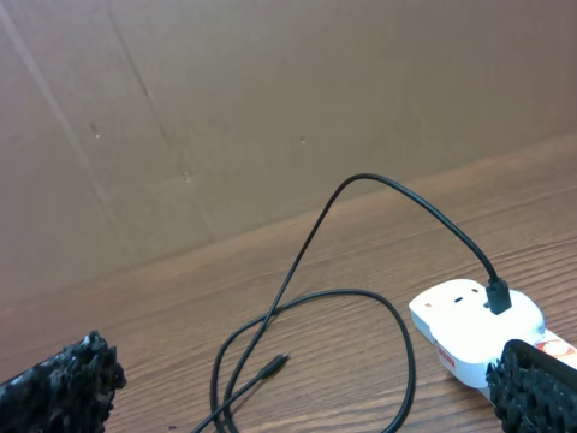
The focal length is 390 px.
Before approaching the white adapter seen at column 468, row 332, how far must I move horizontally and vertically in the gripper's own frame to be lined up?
Move 10.5 cm to the right and 10.9 cm down.

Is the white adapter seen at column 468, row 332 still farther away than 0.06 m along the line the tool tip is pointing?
yep

